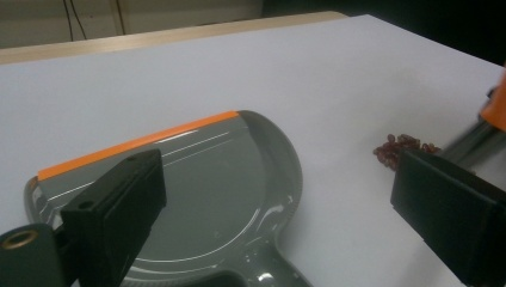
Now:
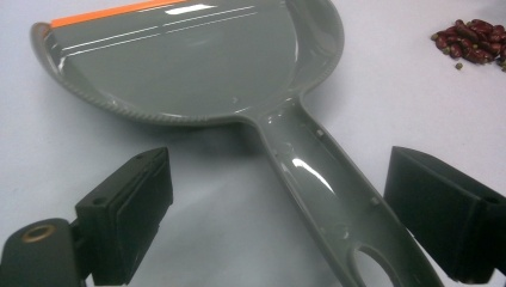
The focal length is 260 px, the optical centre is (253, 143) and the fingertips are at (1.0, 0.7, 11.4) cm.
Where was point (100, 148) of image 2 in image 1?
out of view
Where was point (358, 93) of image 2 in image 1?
[320, 213]
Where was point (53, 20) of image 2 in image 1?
[39, 172]
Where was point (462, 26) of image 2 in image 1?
[395, 143]
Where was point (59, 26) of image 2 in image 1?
[45, 179]
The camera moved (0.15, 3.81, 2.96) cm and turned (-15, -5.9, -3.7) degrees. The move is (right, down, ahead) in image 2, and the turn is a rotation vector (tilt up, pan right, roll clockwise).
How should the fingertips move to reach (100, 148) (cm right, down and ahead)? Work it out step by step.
In image 1: out of view, so can't triangulate
Depth ≈ 13.7 cm
Right of the camera = (x − centre x) × depth / focal length = (100 − 253) × 13.7 / 260 = -8.1 cm
Down from the camera = (y − centre y) × depth / focal length = (148 − 143) × 13.7 / 260 = 0.3 cm
Offset = (right, down, depth) − fingertips = (-8.1, 0.3, 13.7) − (1.0, 0.7, 11.4) = (-9.1, -0.4, 2.3) cm
Between the fingers? no
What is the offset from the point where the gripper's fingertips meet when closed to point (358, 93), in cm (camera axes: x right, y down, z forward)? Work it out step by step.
In image 1: (320, 213)
Lens distortion: small
With the camera's turn undone = (320, 213) rotated by (15, 5.9, 3.7) degrees = (344, 149)
Parallax in y = 149 − 93 = 56 px
Pixels from centre = 149 − 143 = 6 px
Depth = (focal length × move down − pixels from centre × move ahead) / parallax = (260 × 3.81 − 6 × 2.96) / 56 = (990.6 − 17.76) / 56 = 972.84 / 56 = 17.4 cm
Right of the camera = (x − centre x) × depth / focal length = (358 − 253) × 17.4 / 260 = 7.0 cm
Down from the camera = (y − centre y) × depth / focal length = (93 − 143) × 17.4 / 260 = -3.3 cm
Offset = (right, down, depth) − fingertips = (7.0, -3.3, 17.4) − (1.0, 0.7, 11.4) = (6.0, -4.0, 6.0) cm
Between the fingers? no
